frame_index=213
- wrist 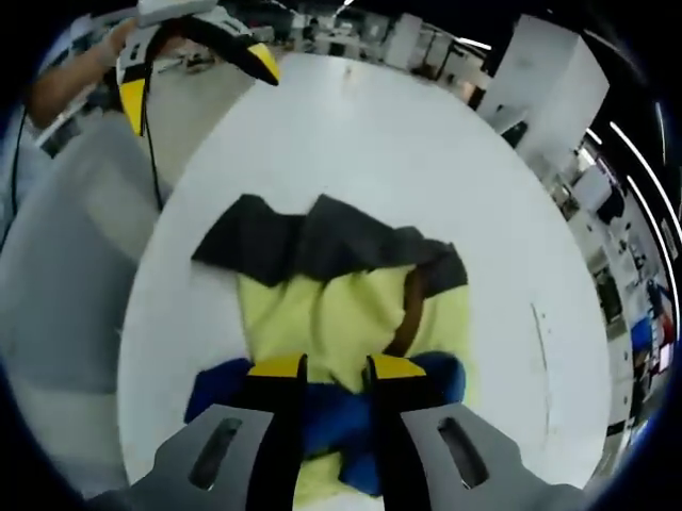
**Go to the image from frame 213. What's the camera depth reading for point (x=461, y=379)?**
4.6 inches

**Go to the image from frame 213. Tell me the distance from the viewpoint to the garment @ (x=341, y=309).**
8.2 inches

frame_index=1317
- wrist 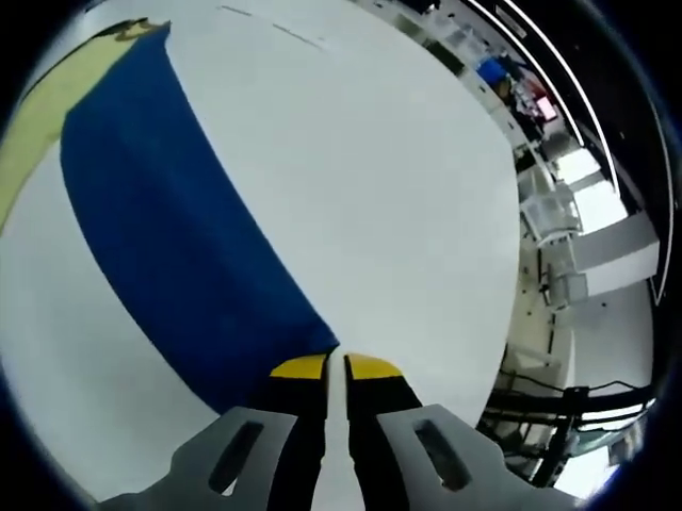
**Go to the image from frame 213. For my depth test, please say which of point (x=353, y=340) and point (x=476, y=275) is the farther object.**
Point (x=476, y=275)

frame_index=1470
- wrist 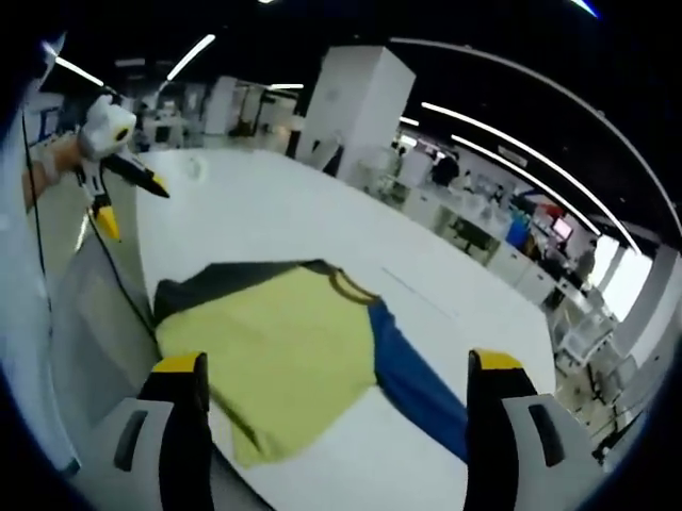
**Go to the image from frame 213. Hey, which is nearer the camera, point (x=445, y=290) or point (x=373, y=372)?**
Point (x=373, y=372)

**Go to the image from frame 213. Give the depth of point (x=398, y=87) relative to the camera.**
31.3 inches

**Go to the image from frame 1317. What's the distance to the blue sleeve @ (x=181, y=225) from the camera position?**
4.0 inches

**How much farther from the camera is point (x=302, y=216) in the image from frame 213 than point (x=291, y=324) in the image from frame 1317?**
5.5 inches

